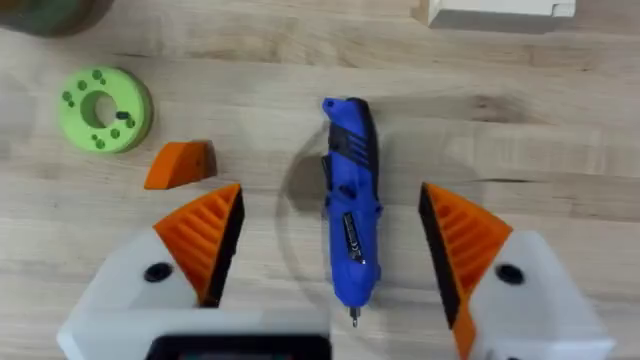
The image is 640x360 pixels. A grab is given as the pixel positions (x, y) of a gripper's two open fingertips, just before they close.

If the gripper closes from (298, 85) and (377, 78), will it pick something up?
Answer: No

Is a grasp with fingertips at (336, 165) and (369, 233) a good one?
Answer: No

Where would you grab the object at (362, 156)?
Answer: [[314, 202], [391, 197]]

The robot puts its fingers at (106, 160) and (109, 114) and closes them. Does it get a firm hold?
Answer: Yes

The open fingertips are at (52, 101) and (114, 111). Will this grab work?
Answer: Yes

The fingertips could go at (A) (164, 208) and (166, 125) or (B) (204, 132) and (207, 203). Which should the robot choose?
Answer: A

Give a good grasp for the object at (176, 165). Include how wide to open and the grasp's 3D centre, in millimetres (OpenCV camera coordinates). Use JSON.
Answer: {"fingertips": [[171, 206], [173, 128]], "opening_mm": 70, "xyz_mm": [-136, -6, 328]}

